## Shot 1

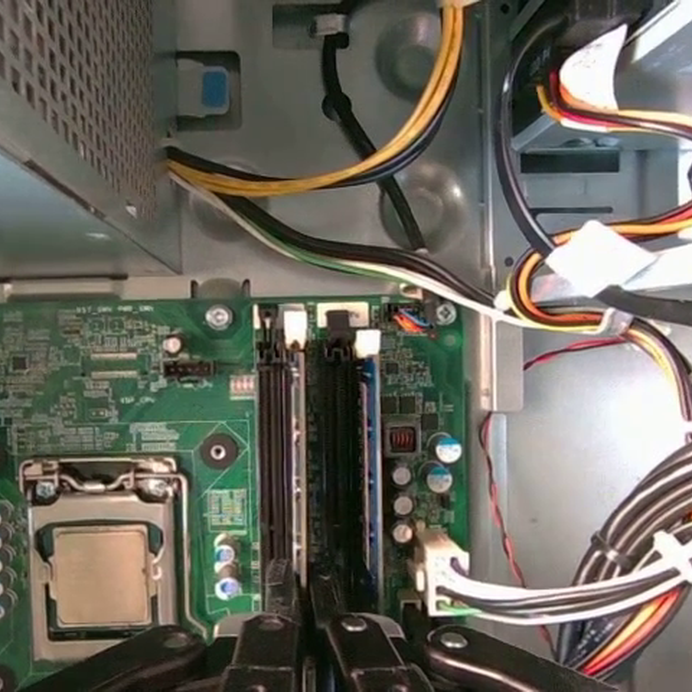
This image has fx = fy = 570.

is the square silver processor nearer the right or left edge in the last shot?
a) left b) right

a

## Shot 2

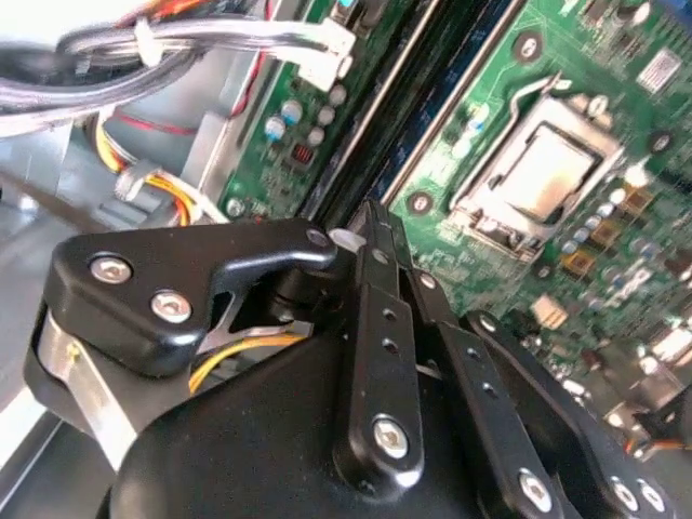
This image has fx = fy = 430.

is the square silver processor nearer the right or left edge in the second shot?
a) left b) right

b

